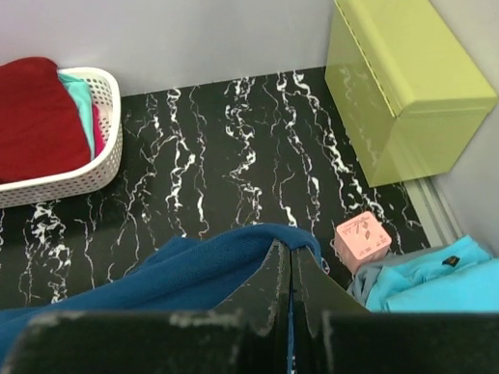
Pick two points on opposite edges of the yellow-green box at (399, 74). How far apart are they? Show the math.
Real size ≈ 23.9 cm
Edges: (335, 101), (463, 49)
Apparent size = sqrt((463 - 335)^2 + (101 - 49)^2) = 138 px
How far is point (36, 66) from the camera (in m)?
0.633
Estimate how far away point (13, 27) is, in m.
0.592
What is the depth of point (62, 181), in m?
0.564
